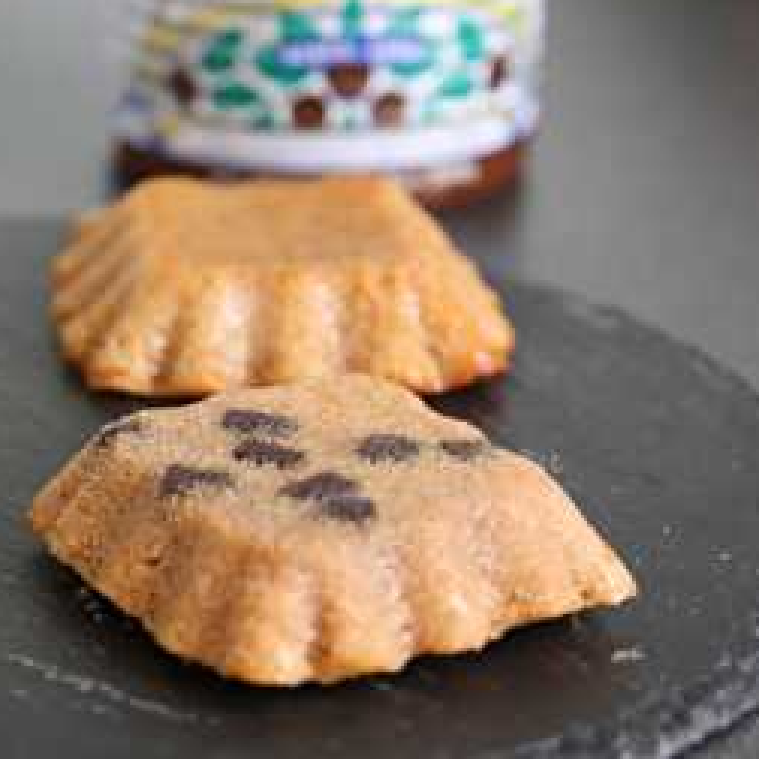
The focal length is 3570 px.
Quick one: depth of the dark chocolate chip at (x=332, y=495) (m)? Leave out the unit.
0.462

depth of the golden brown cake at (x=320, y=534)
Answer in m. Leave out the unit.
0.454

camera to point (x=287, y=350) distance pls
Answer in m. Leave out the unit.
0.543

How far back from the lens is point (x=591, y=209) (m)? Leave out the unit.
0.672

